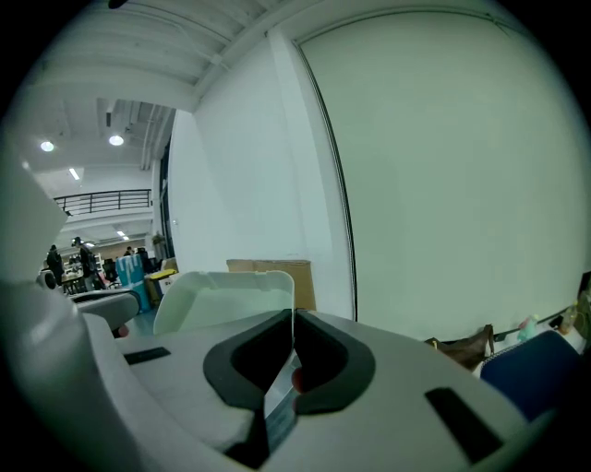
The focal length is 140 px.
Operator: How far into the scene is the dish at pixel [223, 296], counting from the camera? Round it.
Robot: ~6 in
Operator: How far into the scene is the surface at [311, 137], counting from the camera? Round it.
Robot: ~17 in
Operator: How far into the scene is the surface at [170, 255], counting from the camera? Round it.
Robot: ~123 in
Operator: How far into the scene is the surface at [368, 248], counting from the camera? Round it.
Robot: ~23 in
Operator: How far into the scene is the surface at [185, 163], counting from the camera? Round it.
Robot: ~48 in
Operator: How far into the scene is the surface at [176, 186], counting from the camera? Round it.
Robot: ~56 in
